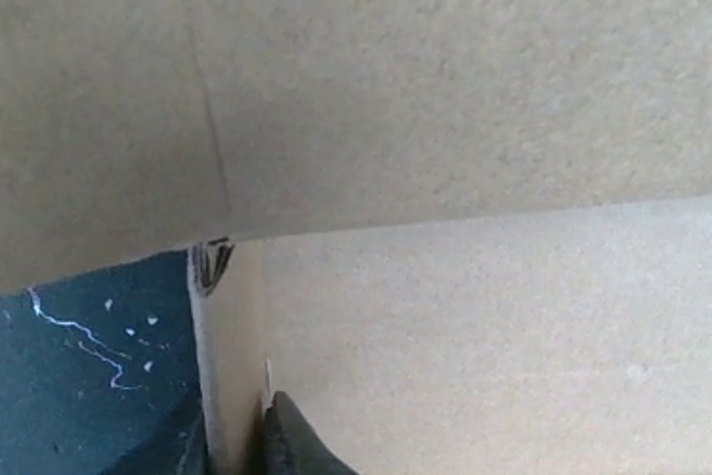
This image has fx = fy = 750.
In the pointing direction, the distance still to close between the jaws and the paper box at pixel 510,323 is 0.012 m.
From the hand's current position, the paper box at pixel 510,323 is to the right.
